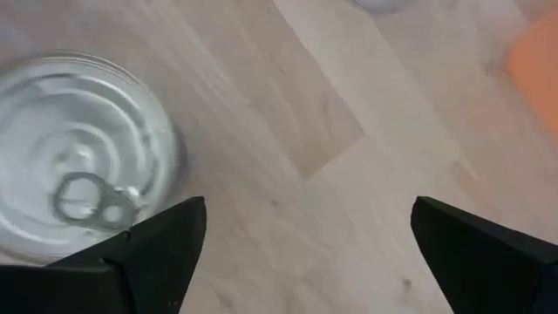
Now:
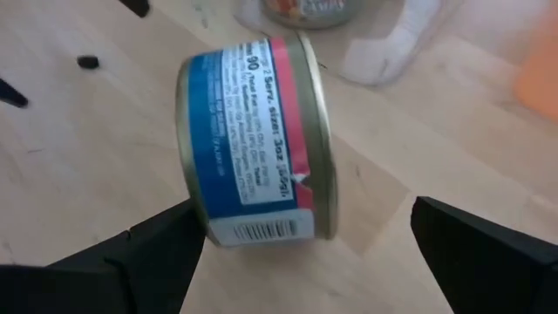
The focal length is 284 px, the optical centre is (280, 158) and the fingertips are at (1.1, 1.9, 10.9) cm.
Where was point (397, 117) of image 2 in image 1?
[382, 54]
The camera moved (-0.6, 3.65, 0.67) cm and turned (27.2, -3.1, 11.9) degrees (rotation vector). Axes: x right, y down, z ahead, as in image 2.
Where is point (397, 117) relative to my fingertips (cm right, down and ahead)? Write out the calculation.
Match in image 1: (382, 54)
Lens distortion: small
Corrected for the turn = (382, 54) rotated by (-27.2, 3.1, -11.9) degrees = (383, 173)
Disparity in y = 173 - 117 = 56 px
Pixels from centre = 173 - 158 = 15 px
Depth = (focal length · move down - pixels from centre · move ahead) / disparity = (284 · 3.65 - 15 · 0.67) / 56 = (1036.6 - 10.05) / 56 = 1026.55 / 56 = 18.3 cm
Right of the camera = (x - centre x) · depth / focal length = (397 - 280) · 18.3 / 284 = 7.5 cm
Down from the camera = (y - centre y) · depth / focal length = (117 - 158) · 18.3 / 284 = -2.6 cm
Offset = (right, down, depth) - fingertips = (7.5, -2.6, 18.3) - (1.1, 1.9, 10.9) = (6.4, -4.5, 7.4) cm
Between the fingers? no
